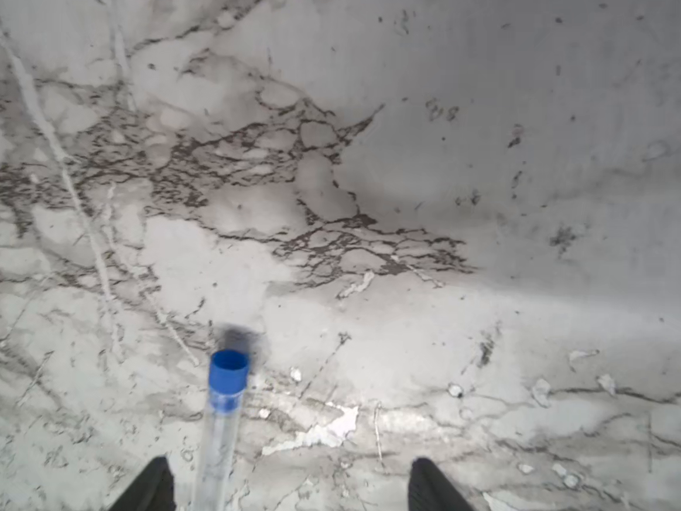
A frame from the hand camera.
Input: Is the spot at (x=225, y=482) less than 0.1 meters from the camera? Answer yes or no.
Output: no
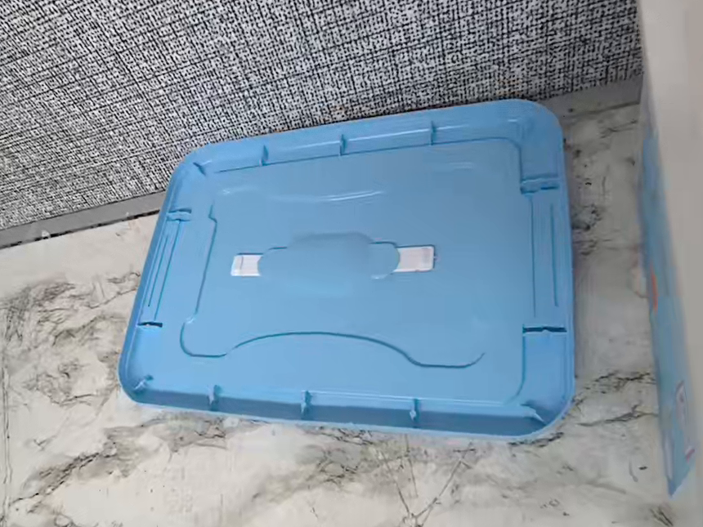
Input: Is the spot at (x=548, y=314) less than 0.71 meters from the camera? Answer yes or no.
Output: yes
